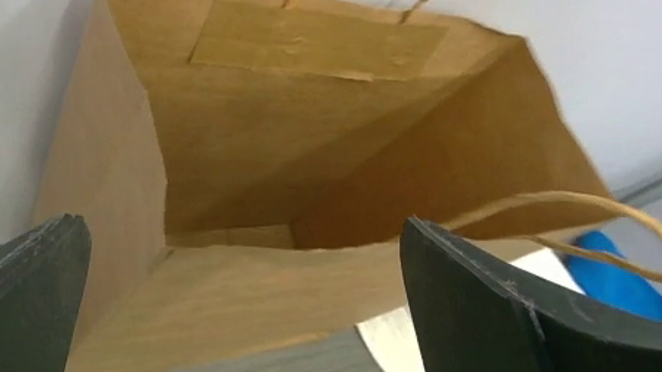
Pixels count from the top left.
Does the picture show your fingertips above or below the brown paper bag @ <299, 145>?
Below.
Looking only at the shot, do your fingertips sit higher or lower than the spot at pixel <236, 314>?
Higher.
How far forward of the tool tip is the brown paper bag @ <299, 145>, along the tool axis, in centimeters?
18.6 centimeters.
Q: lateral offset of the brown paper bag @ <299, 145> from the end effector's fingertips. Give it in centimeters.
3.5 centimeters to the right.
